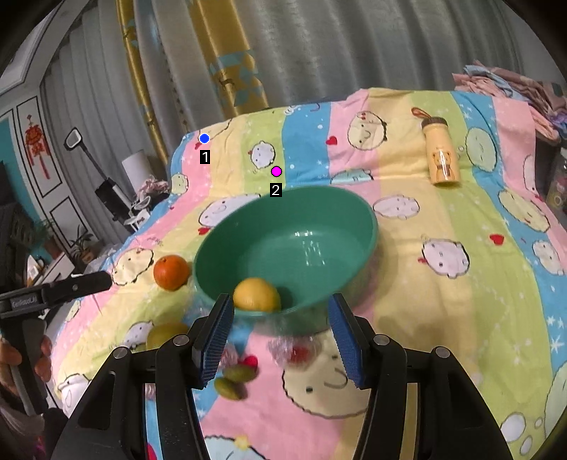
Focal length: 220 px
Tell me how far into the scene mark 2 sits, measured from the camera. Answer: 55.8 centimetres
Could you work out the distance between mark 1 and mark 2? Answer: 29.8 centimetres
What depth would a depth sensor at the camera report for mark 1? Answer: 63.3 centimetres
